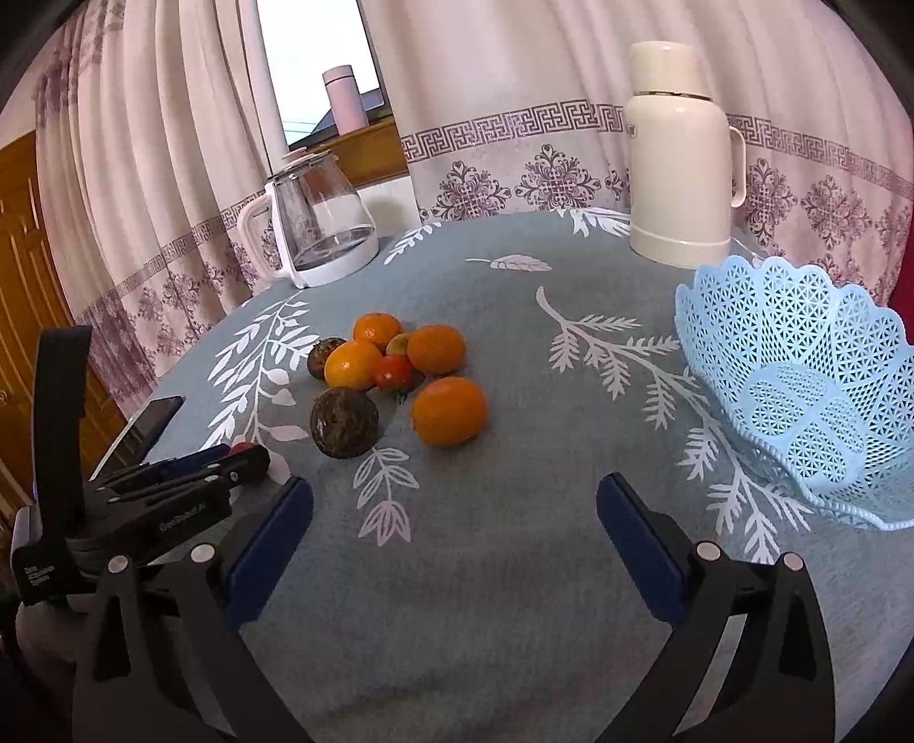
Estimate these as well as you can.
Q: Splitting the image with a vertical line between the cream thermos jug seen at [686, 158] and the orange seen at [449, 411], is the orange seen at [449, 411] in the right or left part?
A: left
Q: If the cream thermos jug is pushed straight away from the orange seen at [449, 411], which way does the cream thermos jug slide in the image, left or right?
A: right
